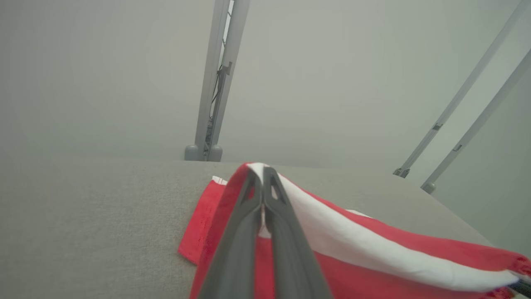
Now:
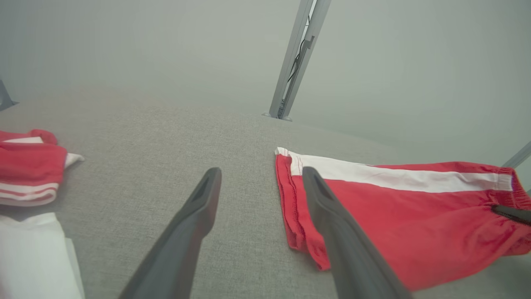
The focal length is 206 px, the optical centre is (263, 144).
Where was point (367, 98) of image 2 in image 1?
[294, 117]
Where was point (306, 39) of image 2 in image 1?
[224, 64]
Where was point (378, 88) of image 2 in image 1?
[303, 108]
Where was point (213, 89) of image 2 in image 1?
[117, 125]
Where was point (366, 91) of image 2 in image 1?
[292, 111]
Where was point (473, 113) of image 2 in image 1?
[382, 120]
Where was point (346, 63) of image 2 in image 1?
[270, 86]
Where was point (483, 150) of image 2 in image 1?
[392, 149]
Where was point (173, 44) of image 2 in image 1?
[50, 75]
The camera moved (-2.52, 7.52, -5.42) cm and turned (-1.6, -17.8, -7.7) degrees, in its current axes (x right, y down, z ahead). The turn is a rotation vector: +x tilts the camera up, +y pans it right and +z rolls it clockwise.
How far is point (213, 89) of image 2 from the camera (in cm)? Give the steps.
Same point in image 1: (117, 125)
Lens distortion: small
With the camera's turn undone = (117, 125) rotated by (1.6, 17.8, 7.7) degrees = (201, 110)
Disparity in y = 110 − 89 = 21 px
Pixels from centre = 110 − 144 = -34 px
Depth = (focal length × move down − pixels from centre × move ahead) ÷ disparity = (206 × 7.52 − (-34) × (-5.42)) ÷ 21 = (1549.12 − 184.28) ÷ 21 = 1364.84 ÷ 21 = 65.0 cm
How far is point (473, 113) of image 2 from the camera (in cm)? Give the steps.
Same point in image 1: (382, 120)
Lens distortion: too large to triangulate
Estimated depth ≈ 68.4 cm
